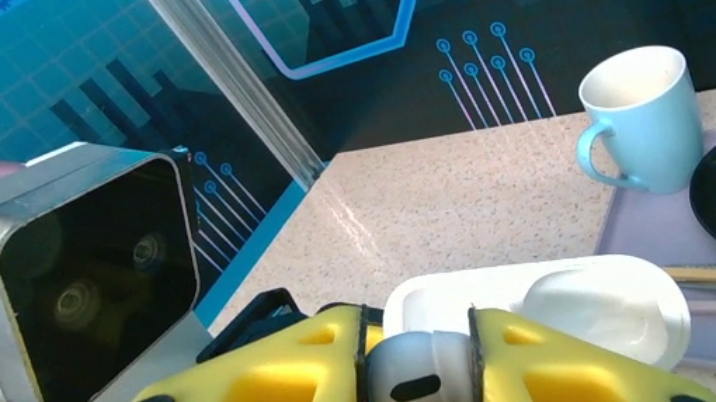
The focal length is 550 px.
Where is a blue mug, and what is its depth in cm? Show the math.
Location: (645, 151)
Opposite edges: (640, 48), (640, 189)
Apparent span = 189 − 48 = 141 px
True span ≈ 11.7 cm
Depth = focal length × true span / apparent span = 550 × 11.7 / 141 = 45.6 cm
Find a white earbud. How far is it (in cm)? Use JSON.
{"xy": [417, 371], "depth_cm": 8.2}
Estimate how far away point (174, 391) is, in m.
0.064
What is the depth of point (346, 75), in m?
0.752
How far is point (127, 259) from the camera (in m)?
0.126
